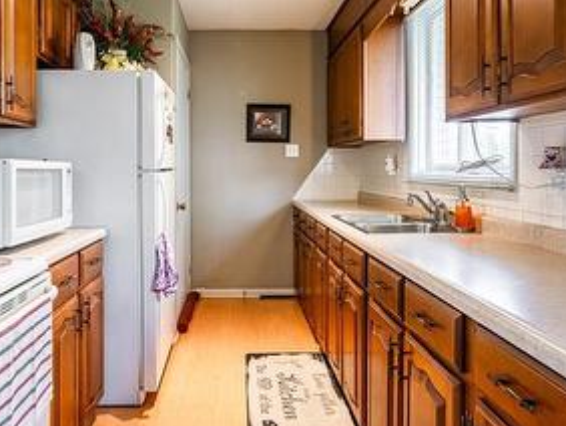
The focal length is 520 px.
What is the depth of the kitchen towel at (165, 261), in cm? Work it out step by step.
Edge pixels: (165, 234), (160, 296)
Physical size ≈ 31.7 cm
Size in the image = √((165 - 160)² + (296 - 234)²) = 62 px
Distance = focal length · physical size / size in the image = 520 · 31.7 / 62 = 265.9 cm
